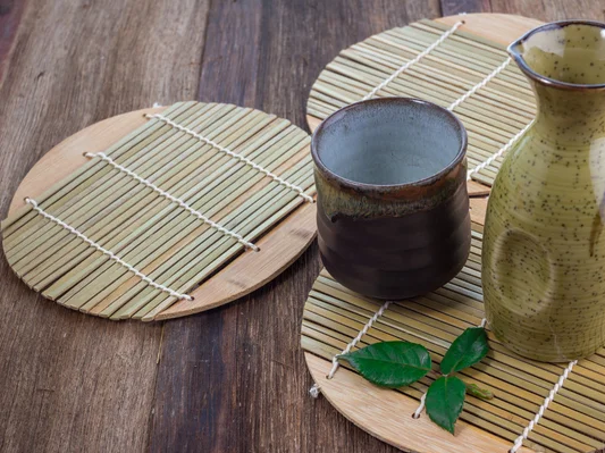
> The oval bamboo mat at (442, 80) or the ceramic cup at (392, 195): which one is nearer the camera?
The nearer one is the ceramic cup.
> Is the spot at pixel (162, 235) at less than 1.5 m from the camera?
Yes.
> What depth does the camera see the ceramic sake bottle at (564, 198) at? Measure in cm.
Roughly 49.9 cm from the viewpoint.
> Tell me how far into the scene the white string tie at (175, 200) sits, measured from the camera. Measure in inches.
Maybe 26.6 in.
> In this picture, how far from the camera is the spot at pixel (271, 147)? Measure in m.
Looks like 0.710 m.
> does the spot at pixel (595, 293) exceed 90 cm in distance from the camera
No.
